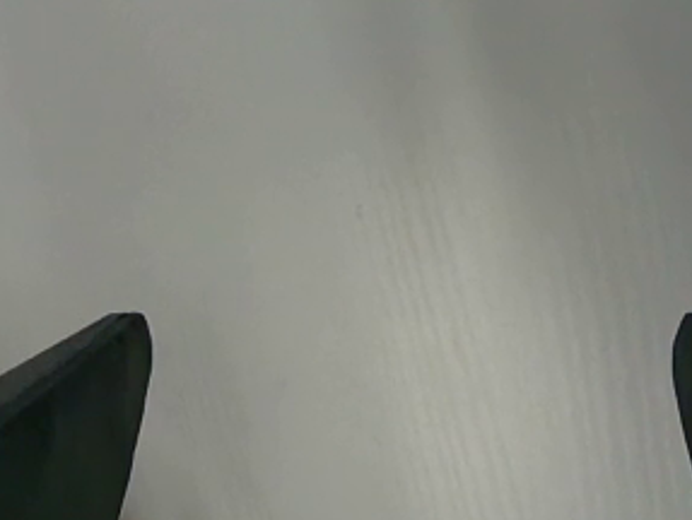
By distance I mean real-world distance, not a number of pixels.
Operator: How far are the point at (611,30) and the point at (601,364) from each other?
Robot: 9.5 cm
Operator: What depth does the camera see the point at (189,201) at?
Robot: 31.3 cm
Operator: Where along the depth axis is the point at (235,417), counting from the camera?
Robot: 32.6 cm
